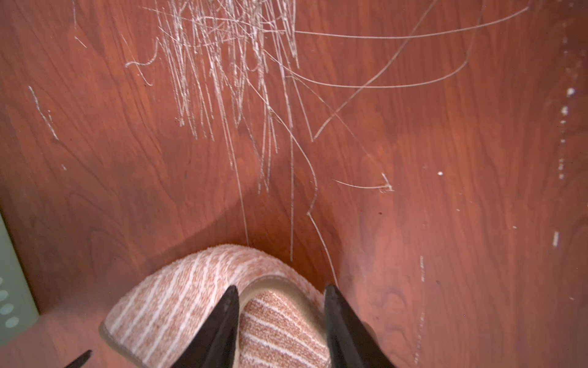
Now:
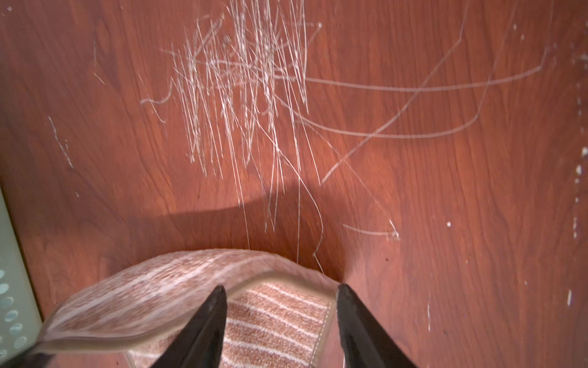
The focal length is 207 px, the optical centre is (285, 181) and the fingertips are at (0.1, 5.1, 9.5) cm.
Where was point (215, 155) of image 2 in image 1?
[205, 117]
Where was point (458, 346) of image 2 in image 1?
[450, 295]
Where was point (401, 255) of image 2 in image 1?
[395, 208]
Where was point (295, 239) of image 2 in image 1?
[289, 199]
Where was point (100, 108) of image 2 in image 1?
[83, 74]
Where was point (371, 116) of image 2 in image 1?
[362, 67]
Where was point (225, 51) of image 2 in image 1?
[211, 6]
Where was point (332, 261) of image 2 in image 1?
[327, 218]
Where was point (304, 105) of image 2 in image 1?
[294, 60]
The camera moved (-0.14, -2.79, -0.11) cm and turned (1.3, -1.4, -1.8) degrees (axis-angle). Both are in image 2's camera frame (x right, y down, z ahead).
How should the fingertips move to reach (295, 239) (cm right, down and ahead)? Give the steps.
Match in image 1: (289, 199)
Lens distortion: small, but non-square pixels can throw off triangulation
Depth ≈ 17.6 cm
Right of the camera ≈ 0.9 cm
Down from the camera ≈ 4.6 cm
Offset = (right, down, depth) - fingertips = (0.9, 4.6, 17.6) - (0.1, 5.1, 9.5) = (0.8, -0.5, 8.1) cm
Would the fingertips close on that exact spot? no
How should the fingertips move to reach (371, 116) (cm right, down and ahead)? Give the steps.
Match in image 1: (362, 67)
Lens distortion: small
Without the rotation = (362, 67) rotated by (-1.3, 1.4, 1.8) degrees = (370, 75)
Parallax in y = 75 - 116 = -41 px
Pixels from centre = 75 - 181 = -106 px
Depth = (focal length × move down - pixels from centre × move ahead) / parallax = (207 × (-2.79) - (-106) × (-0.11)) / (-41) = (-577.53 - 11.66) / (-41) = -589.19 / (-41) = 14.4 cm
Right of the camera ≈ 6.0 cm
Down from the camera ≈ -4.2 cm
Offset = (right, down, depth) - fingertips = (6.0, -4.2, 14.4) - (0.1, 5.1, 9.5) = (5.9, -9.3, 4.9) cm
Would the fingertips close on that exact spot? no
